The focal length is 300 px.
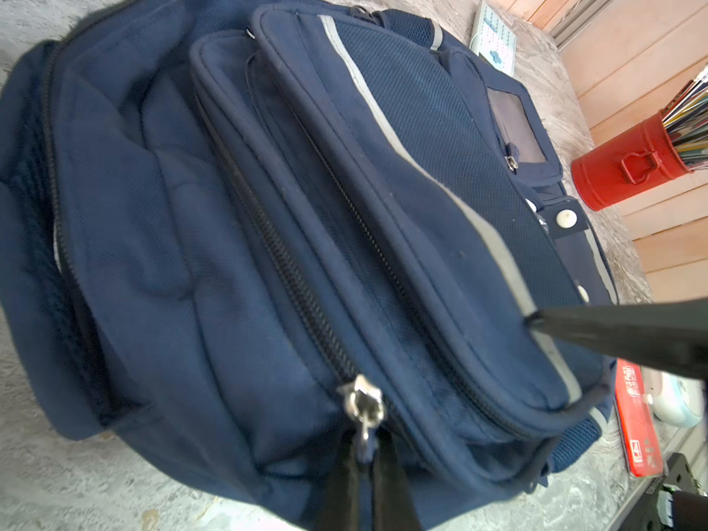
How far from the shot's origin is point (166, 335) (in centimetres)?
9.5

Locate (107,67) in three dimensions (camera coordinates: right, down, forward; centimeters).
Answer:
(-10.0, -7.5, 12.7)

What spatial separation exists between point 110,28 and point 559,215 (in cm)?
33.2

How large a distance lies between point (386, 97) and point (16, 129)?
16.5 cm

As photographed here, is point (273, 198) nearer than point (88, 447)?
Yes

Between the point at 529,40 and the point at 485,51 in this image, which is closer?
the point at 485,51

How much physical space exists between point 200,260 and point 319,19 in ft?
0.502

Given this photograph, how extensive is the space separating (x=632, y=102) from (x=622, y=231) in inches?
9.92

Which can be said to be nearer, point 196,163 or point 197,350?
point 197,350

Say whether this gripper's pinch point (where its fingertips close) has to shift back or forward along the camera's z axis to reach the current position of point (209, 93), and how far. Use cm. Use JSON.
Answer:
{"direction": "forward", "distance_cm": 2.7}

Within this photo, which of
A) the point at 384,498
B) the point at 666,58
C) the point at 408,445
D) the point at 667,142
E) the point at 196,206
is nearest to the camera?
the point at 384,498

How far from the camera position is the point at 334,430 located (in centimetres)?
9.1

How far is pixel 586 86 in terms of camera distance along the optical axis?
63.0cm

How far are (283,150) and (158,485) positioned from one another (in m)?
0.168

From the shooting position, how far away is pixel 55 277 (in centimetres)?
11.5

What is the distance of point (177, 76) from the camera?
0.459 ft

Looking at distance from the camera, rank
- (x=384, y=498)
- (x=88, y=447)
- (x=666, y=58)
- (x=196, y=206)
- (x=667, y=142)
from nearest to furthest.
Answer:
(x=384, y=498)
(x=196, y=206)
(x=88, y=447)
(x=667, y=142)
(x=666, y=58)

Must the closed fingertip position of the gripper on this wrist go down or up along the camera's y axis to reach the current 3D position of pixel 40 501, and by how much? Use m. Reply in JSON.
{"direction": "down", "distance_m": 0.045}

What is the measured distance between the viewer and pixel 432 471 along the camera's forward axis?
0.291ft

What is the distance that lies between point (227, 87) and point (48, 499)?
0.187 metres

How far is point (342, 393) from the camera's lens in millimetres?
87

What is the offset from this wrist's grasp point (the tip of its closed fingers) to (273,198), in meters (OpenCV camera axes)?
(-0.030, -0.074, 0.010)

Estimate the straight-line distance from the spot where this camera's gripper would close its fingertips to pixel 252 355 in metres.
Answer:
0.044

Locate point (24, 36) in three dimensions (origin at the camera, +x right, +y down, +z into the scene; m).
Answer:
(-0.192, -0.125, 0.185)

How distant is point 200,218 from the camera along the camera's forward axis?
10.8 centimetres

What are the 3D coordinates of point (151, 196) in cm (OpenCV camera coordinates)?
(-7.3, -2.3, 11.1)

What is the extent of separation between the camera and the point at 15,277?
0.351ft
